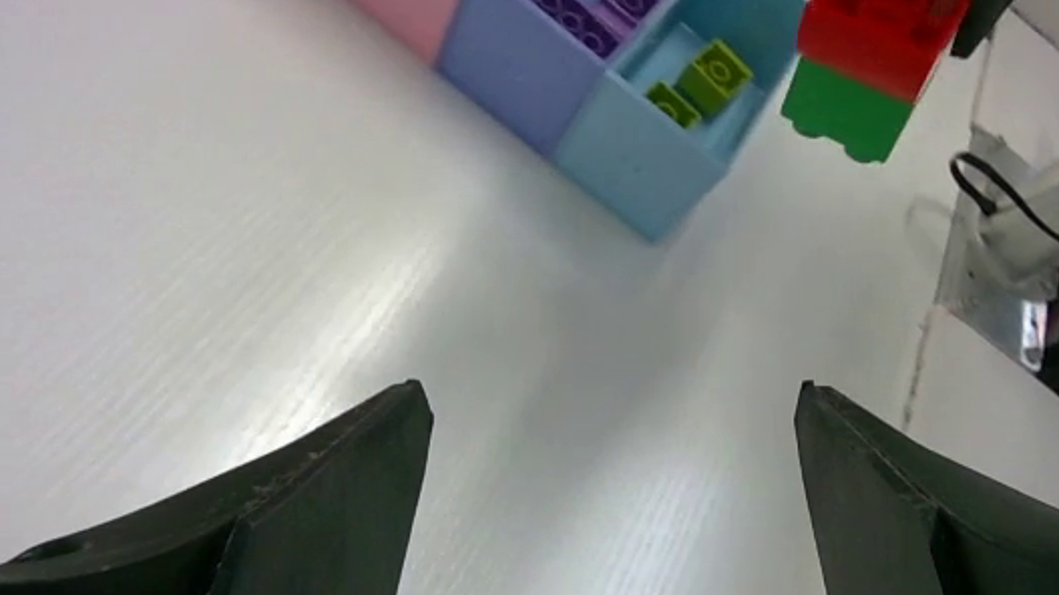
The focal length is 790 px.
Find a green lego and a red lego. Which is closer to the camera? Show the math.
Green lego: pixel (830, 105), depth ≈ 19.9 cm
Red lego: pixel (881, 25), depth ≈ 17.9 cm
Compare the depths: 17.9 < 19.9
Answer: red lego
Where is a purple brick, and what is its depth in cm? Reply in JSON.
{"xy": [581, 15], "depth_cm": 44.3}
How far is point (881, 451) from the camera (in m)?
0.107
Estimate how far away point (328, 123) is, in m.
0.365
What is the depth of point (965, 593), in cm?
7.5
